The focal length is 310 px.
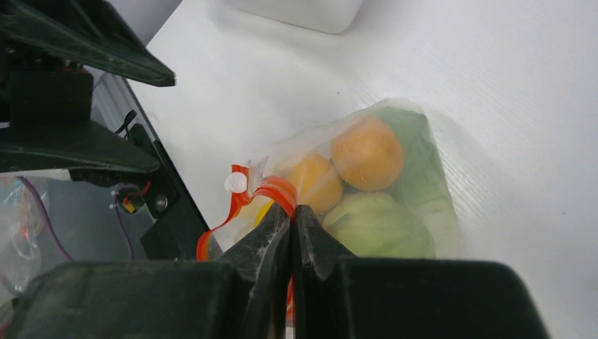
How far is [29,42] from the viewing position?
0.505 feet

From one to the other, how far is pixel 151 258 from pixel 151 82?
46.4cm

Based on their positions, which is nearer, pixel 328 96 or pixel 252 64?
pixel 328 96

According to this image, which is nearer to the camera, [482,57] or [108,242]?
[482,57]

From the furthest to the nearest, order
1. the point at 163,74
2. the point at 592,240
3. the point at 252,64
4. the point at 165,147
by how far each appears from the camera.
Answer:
the point at 165,147 > the point at 252,64 > the point at 592,240 > the point at 163,74

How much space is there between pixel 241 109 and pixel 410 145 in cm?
28.1

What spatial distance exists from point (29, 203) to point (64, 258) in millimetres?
168

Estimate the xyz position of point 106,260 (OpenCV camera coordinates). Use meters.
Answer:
(-0.378, 0.182, 0.598)

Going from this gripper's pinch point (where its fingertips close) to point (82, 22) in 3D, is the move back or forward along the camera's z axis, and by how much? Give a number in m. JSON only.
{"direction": "forward", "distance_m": 0.027}

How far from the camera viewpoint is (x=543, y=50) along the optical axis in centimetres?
34.1

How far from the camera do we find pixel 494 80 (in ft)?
1.17

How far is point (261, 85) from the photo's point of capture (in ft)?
1.65

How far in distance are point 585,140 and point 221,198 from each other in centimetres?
47.4

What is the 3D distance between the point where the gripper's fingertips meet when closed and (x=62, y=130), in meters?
0.17

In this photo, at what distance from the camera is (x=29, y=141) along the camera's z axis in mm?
183

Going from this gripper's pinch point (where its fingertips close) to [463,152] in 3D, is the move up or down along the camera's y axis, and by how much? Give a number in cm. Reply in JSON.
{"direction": "up", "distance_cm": 3.6}

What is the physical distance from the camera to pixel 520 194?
33.1 cm

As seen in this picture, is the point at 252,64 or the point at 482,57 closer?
the point at 482,57

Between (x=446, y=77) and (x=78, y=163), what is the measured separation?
394 mm

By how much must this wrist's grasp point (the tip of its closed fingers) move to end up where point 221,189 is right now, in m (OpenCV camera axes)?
(-0.122, 0.017, 0.357)

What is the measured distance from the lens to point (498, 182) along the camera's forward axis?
0.34 metres

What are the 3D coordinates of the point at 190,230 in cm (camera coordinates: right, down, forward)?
(-18.3, 10.7, 52.0)

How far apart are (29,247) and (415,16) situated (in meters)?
0.89

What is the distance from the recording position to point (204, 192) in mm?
523

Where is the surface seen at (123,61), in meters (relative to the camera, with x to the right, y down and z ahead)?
(-0.097, -0.059, 0.168)

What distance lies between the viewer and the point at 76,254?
0.64 meters

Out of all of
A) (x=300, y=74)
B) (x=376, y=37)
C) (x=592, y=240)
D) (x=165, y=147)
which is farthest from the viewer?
(x=165, y=147)
